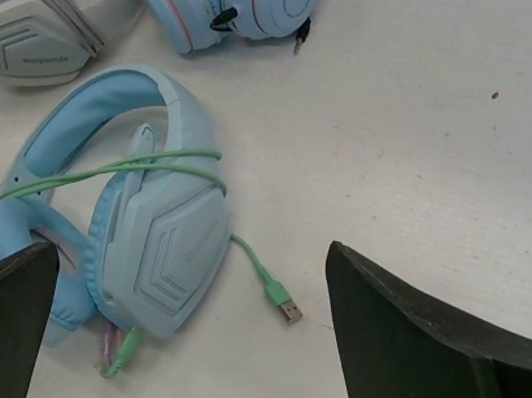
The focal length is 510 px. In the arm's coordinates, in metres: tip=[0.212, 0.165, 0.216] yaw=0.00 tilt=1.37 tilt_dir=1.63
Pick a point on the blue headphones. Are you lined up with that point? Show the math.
Blue headphones: pixel (149, 257)
Going straight down, the gripper lands at: (297, 365)
Error right in the picture ≈ -0.070 m
Error up in the picture ≈ 0.052 m
Picture right, in the arm's axes = (cos(yaw), sin(yaw)) = (cos(0.00), sin(0.00)) = (1.000, 0.000)
Picture up, in the arm's axes = (-sin(yaw), cos(yaw)) = (0.000, 1.000)
Move = error right × picture right + error up × picture up = -0.070 × (1.000, 0.000) + 0.052 × (0.000, 1.000) = (-0.070, 0.052) m
Target = tip + move = (0.212, 0.165) + (-0.070, 0.052) = (0.142, 0.217) m
Distance to move = √((-0.070)² + 0.052²) = 0.087 m
Lined up (within 0.02 m)? 0.087 ≥ 0.02, so no
